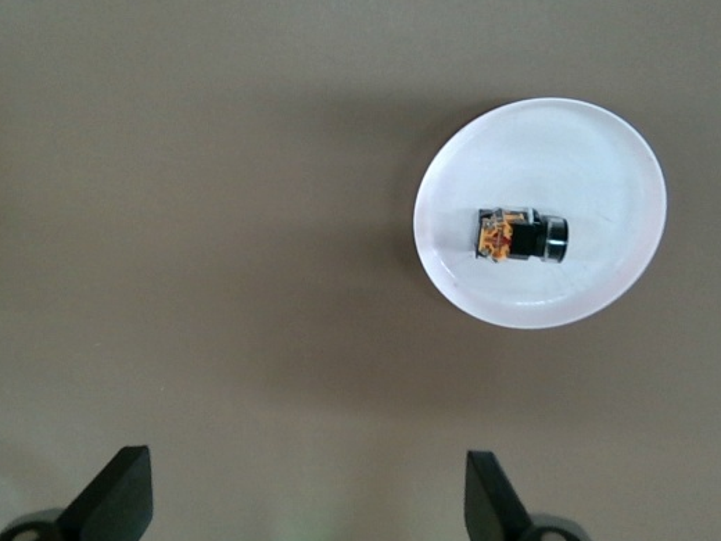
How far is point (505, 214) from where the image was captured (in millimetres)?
416

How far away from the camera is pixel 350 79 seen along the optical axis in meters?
0.402

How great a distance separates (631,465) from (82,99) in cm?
58.9

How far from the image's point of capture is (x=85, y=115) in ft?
1.433

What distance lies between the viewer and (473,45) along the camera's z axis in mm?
383

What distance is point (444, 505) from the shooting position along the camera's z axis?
558 mm

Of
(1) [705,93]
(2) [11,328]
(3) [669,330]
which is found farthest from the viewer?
(2) [11,328]

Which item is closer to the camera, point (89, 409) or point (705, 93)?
point (705, 93)

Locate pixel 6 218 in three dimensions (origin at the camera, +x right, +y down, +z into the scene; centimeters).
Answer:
(-32.7, -4.8, 48.4)

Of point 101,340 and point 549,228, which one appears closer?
point 549,228

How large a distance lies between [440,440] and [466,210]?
0.235 metres

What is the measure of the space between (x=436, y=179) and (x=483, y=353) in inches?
6.56

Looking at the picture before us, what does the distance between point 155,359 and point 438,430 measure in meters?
0.287

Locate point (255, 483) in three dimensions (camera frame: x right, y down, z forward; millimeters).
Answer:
(-113, 231, 578)

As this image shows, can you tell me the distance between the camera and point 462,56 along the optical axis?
1.270ft

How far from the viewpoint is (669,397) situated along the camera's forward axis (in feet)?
1.565

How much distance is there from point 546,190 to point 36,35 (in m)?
0.419

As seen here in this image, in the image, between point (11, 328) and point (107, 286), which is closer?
point (107, 286)

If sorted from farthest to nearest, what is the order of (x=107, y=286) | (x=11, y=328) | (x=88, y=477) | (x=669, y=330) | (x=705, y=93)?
(x=88, y=477), (x=11, y=328), (x=107, y=286), (x=669, y=330), (x=705, y=93)

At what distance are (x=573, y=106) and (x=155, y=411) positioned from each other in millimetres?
481

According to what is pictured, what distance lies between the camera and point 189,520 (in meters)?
0.615

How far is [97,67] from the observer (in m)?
0.420

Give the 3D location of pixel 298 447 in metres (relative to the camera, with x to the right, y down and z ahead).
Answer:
(-0.064, 0.182, 0.551)
